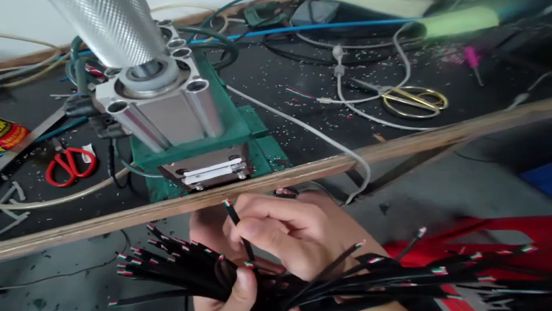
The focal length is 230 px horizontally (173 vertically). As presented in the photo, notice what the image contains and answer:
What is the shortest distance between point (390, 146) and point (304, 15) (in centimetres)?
44.5

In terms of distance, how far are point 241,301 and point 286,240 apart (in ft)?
0.282

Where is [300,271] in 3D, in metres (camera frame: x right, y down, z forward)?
(0.016, 0.112, 0.175)

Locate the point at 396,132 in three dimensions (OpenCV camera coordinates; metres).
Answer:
(0.156, -0.041, 0.352)

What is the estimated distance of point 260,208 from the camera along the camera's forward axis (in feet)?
0.579

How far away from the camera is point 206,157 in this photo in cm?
18.9

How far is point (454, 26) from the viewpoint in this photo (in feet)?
1.603

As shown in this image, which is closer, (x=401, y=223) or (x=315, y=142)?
(x=315, y=142)

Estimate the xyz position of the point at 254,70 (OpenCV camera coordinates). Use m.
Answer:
(-0.044, -0.217, 0.436)

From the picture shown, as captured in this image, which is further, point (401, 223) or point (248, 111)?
point (401, 223)

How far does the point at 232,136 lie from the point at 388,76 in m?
0.379

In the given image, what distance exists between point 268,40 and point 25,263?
5.001 ft

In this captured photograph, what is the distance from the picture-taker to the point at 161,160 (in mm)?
139

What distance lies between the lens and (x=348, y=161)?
0.969 ft

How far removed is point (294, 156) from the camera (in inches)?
12.68

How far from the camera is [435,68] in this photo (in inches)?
17.28

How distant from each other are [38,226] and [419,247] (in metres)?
0.904

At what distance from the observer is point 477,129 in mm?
350

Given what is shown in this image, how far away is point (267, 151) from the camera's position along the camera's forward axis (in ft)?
0.984

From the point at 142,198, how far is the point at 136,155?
195 mm
